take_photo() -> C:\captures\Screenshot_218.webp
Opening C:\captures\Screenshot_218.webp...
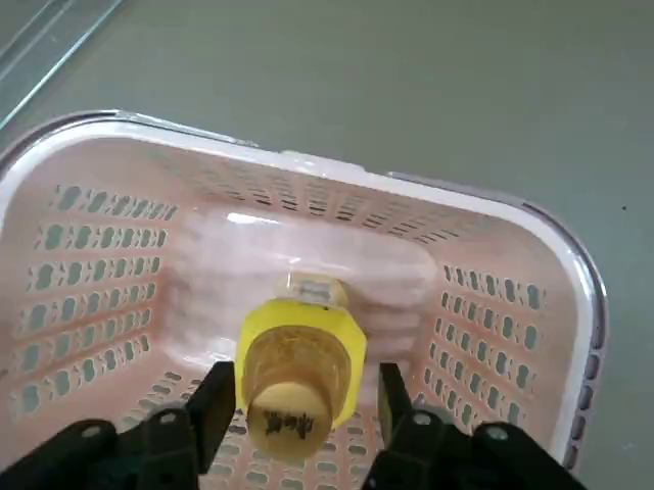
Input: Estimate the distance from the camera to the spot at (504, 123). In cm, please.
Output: 35.5
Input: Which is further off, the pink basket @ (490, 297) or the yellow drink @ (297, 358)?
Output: pink basket
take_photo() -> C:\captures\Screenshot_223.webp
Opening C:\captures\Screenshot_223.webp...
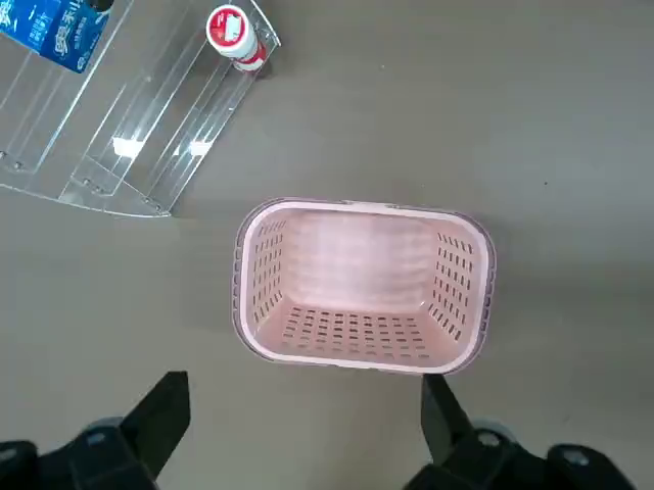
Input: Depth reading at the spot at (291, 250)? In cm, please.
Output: 62.6
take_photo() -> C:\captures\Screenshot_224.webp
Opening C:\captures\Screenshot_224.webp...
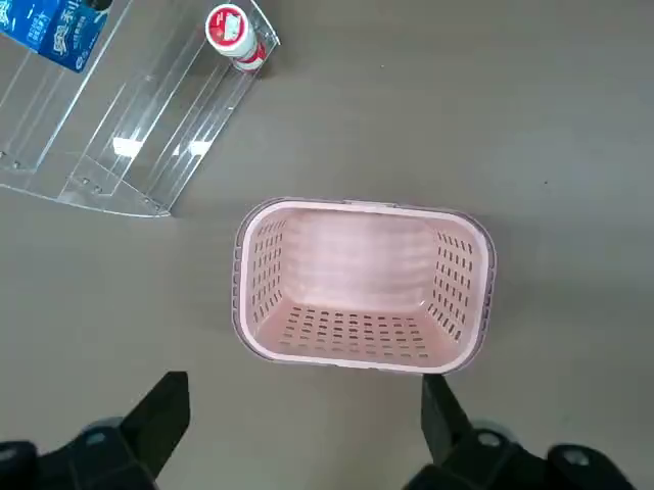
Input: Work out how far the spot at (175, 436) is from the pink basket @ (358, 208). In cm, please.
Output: 35.2
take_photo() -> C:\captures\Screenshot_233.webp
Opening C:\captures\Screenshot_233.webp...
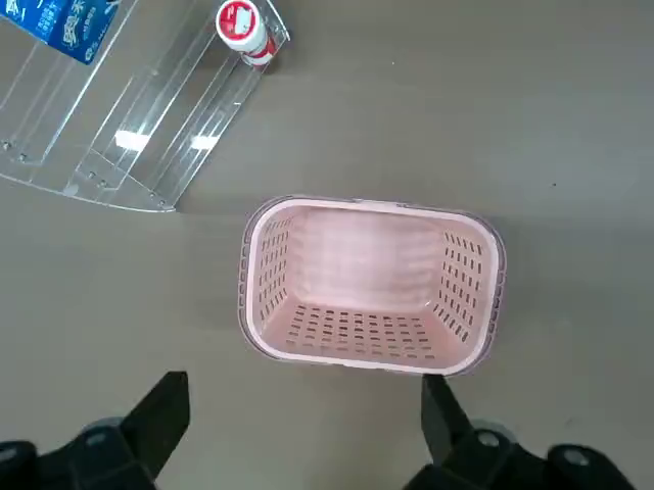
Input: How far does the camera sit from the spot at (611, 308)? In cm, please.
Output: 62.2
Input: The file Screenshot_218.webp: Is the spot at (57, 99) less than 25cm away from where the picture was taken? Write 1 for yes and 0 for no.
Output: 0
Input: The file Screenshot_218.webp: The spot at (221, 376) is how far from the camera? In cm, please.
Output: 13.2
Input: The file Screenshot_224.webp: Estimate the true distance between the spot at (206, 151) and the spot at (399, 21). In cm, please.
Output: 34.5
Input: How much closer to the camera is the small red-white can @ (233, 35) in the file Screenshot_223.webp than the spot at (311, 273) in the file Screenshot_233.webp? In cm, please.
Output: 15.5
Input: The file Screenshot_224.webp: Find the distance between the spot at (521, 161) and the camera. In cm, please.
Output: 59.7
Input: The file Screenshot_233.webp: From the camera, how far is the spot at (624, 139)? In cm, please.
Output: 58.0
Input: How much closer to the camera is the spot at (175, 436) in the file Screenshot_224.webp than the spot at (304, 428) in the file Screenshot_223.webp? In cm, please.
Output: 55.2
